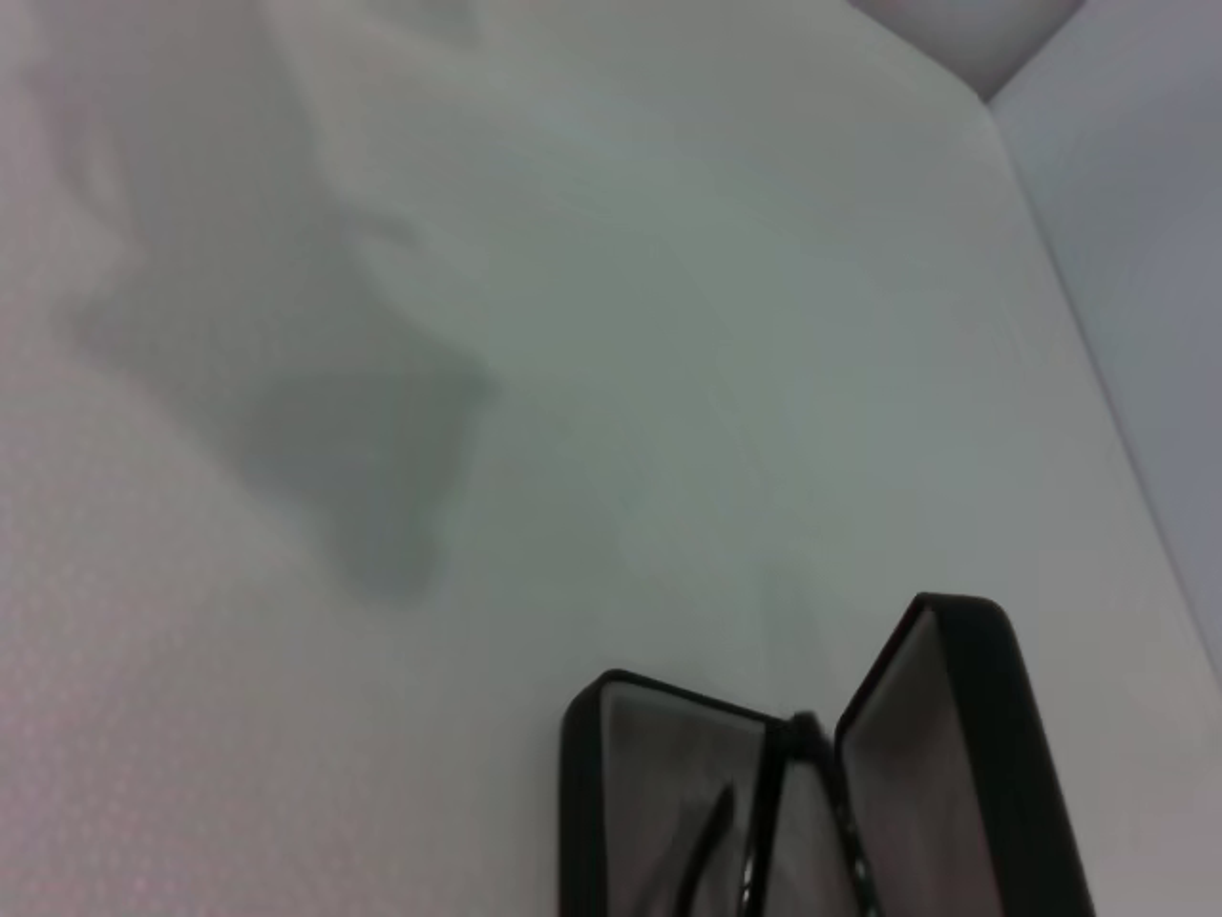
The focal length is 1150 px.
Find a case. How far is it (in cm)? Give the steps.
Position in the image: (707, 807)
Edge pixels: (562, 755), (1049, 755)
Size in pixels = 1049 − 562 = 487 px
Physical size ≈ 9.1 cm
Depth = focal length × physical size ÷ size in pixels = 1150 × 9.1 ÷ 487 = 21.5 cm
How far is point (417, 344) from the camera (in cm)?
27.3
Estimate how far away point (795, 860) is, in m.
0.243
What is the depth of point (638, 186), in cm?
37.1
